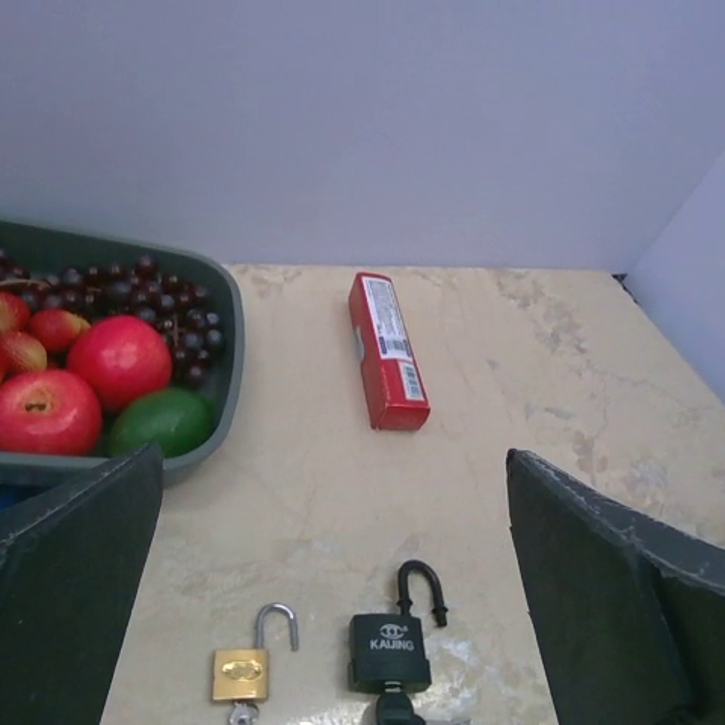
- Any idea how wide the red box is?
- The estimated width of the red box is 2.1 inches.
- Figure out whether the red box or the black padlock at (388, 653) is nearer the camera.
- Of the black padlock at (388, 653) and the red box, the lower depth value goes to the black padlock.
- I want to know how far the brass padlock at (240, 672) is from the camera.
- Measured from the camera, the brass padlock at (240, 672) is 15.4 inches away.
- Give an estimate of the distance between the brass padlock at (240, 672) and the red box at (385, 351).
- The Euclidean distance from the brass padlock at (240, 672) to the red box measures 12.4 inches.
